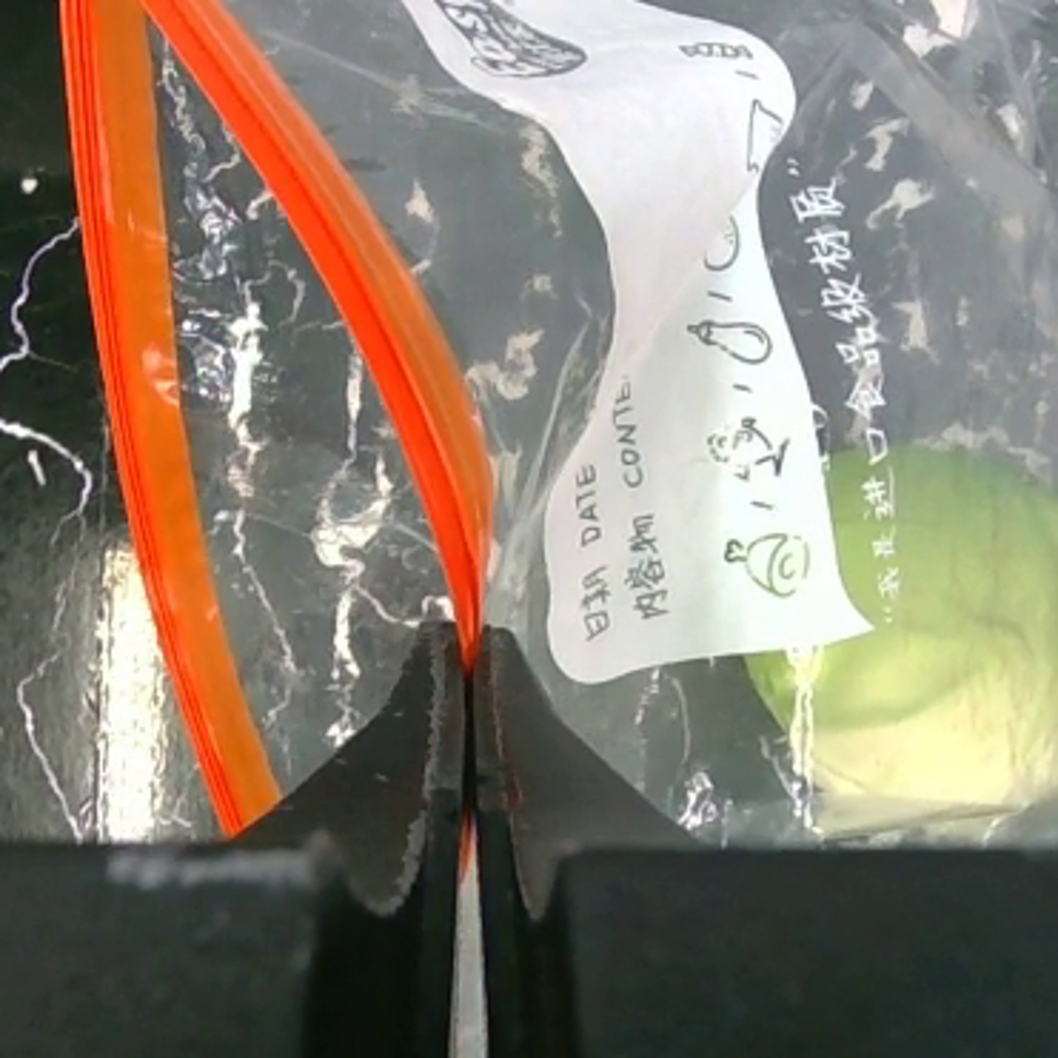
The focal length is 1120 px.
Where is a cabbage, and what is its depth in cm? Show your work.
Location: (979, 694)
Edge pixels: (917, 448), (960, 813)
Size in the image = √((960 − 917)² + (813 − 448)²) = 368 px
Physical size ≈ 11.0 cm
Distance from the camera = focal length × physical size ÷ size in the image = 1120 × 11.0 ÷ 368 = 33.5 cm
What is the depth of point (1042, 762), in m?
0.333
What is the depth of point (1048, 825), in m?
0.334
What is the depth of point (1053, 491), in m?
0.336
